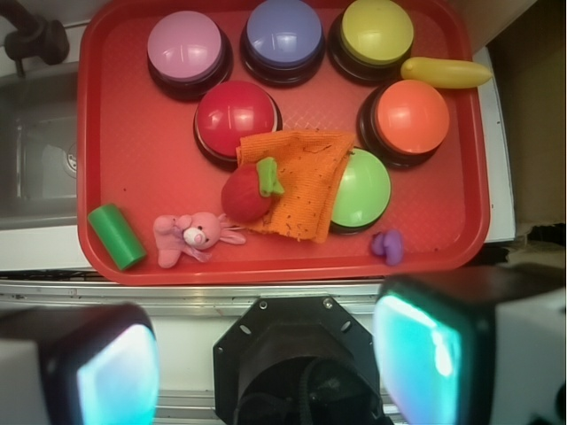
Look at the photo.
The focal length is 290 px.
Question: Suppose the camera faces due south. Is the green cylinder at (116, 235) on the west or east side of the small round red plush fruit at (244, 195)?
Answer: East

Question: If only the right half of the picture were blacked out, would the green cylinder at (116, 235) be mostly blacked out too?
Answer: No

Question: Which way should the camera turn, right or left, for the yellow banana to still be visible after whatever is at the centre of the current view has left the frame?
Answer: Right

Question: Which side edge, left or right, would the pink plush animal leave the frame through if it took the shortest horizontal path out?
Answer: Left

